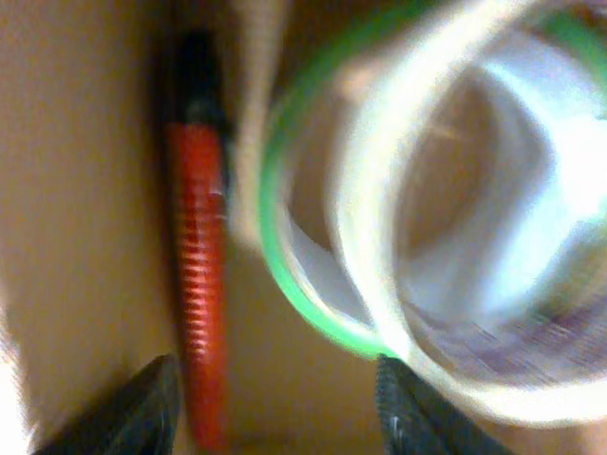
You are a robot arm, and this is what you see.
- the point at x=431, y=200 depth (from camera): 5.7 inches.
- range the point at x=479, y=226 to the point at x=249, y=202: 3.2 inches.
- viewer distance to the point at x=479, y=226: 5.8 inches.
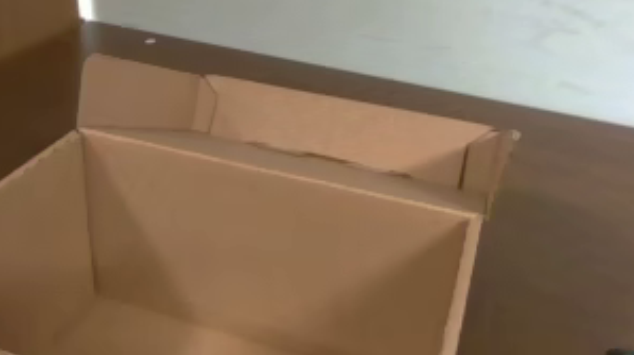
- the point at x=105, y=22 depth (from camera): 30.2 inches.
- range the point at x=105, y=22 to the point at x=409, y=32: 14.0 inches.
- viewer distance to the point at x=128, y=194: 12.8 inches.
